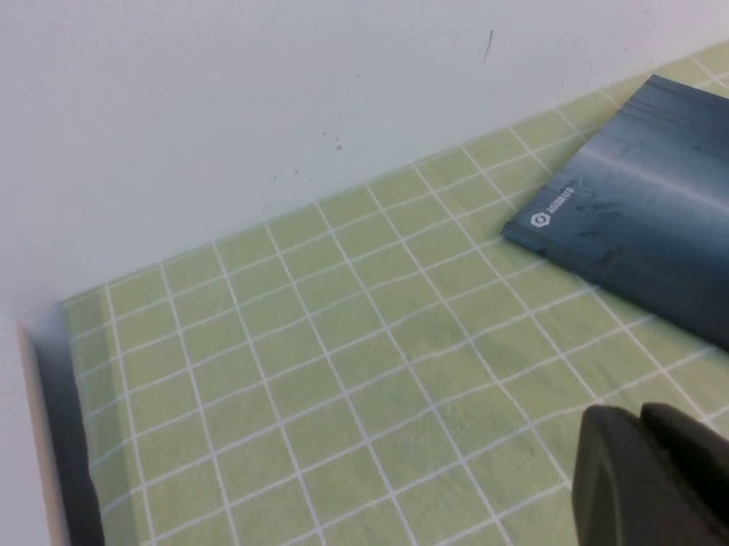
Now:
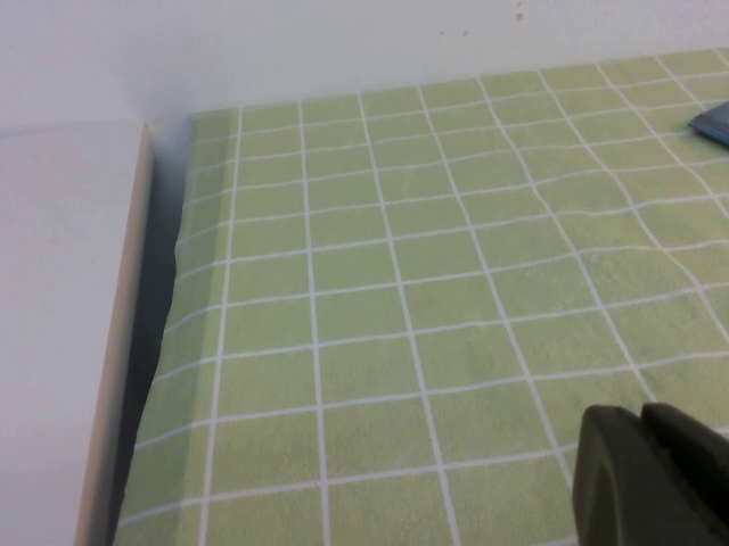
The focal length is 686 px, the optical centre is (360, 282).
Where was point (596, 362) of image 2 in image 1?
[467, 522]
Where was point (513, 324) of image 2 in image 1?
[398, 497]
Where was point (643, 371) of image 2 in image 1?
[502, 520]
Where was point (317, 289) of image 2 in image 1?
[230, 499]
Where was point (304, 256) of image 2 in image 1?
[210, 462]
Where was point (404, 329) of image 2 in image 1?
[313, 525]
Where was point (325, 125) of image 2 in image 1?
[192, 291]
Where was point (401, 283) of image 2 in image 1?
[300, 473]
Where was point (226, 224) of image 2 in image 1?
[129, 440]
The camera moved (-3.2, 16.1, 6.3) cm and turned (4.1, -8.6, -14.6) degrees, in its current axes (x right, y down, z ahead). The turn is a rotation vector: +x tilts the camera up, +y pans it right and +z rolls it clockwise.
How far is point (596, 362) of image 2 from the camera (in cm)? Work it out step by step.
Match in image 1: (467, 522)
Lens distortion: small
With the camera's turn undone = (467, 522) rotated by (-4.1, 8.6, 14.6) degrees = (504, 620)
Parallax in y = 620 - 362 = 258 px
Pixels from centre = 620 - 282 = 338 px
Depth = (focal length * move down - pixels from centre * move ahead) / parallax = (686 * 16.1 - 338 * 6.3) / 258 = (11044.6 - 2129.4) / 258 = 8915.2 / 258 = 34.6 cm
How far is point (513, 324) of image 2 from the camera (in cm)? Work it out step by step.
Match in image 1: (398, 497)
Lens distortion: small
With the camera's turn undone = (398, 497) rotated by (-4.1, 8.6, 14.6) degrees = (440, 571)
Parallax in y = 571 - 324 = 247 px
Pixels from centre = 571 - 282 = 289 px
Depth = (focal length * move down - pixels from centre * move ahead) / parallax = (686 * 16.1 - 289 * 6.3) / 247 = (11044.6 - 1820.7) / 247 = 9223.9 / 247 = 37.3 cm
